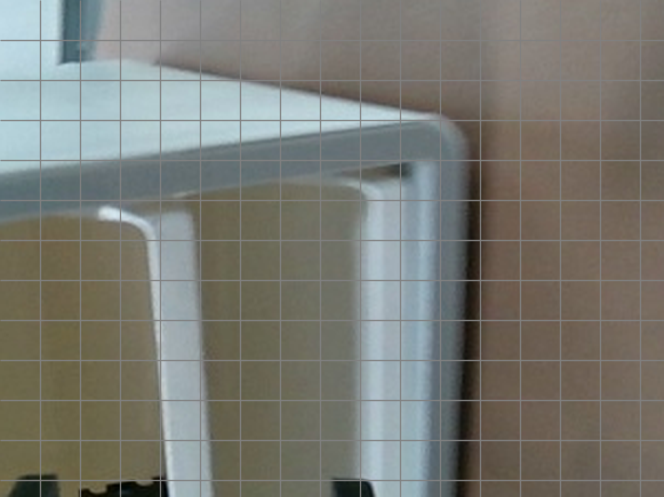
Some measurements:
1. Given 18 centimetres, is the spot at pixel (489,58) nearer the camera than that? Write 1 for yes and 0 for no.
0
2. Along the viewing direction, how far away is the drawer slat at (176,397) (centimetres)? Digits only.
23.8
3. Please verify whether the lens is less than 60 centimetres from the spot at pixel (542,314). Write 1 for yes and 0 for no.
1
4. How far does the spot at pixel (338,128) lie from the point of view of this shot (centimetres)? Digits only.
23.7
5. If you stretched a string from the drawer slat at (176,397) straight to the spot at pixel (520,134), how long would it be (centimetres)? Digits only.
12.0
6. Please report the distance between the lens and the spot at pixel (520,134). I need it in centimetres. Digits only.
24.0
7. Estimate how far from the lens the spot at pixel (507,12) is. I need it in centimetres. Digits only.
23.8
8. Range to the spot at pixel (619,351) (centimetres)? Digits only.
21.6
